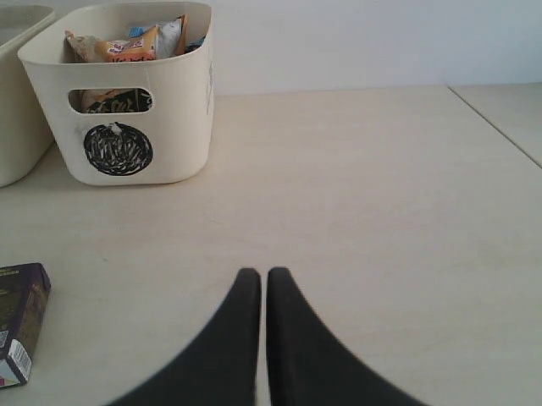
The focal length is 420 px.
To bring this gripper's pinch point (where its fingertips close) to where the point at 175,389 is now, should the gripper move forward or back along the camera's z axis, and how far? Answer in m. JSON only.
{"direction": "back", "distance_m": 0.058}

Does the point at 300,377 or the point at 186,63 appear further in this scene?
the point at 186,63

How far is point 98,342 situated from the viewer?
30.3 cm

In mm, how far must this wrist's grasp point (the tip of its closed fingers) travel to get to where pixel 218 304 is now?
221

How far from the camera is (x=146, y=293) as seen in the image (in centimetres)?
33.9

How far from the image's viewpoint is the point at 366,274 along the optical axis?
1.157 ft

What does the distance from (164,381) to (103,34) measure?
592 millimetres

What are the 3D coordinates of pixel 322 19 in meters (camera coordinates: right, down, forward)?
(0.076, -0.239, 0.607)

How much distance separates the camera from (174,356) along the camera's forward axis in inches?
11.53

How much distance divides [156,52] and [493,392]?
0.452 m

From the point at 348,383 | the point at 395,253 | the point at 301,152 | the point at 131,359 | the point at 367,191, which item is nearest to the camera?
the point at 348,383

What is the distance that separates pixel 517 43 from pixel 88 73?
0.624 m

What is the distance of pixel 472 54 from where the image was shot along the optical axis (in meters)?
0.657

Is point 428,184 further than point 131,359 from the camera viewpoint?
Yes

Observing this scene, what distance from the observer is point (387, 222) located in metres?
0.407

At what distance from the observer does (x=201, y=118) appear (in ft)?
1.470

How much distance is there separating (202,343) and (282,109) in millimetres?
564

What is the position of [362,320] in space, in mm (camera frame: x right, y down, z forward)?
(70, 102, 315)

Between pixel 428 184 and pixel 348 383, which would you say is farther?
pixel 428 184

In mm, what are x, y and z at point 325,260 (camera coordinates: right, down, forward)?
(49, 66, 367)

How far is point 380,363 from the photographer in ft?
0.942

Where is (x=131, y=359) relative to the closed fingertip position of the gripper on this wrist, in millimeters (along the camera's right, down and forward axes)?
(-95, 89, 172)

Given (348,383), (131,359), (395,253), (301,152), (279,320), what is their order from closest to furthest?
1. (348,383)
2. (279,320)
3. (131,359)
4. (395,253)
5. (301,152)

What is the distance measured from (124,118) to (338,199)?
23.0 centimetres

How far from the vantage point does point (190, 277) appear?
352 mm

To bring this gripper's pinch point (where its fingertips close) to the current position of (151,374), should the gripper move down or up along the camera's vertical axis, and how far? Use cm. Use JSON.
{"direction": "down", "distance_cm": 9.5}

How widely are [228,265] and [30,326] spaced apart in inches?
5.92
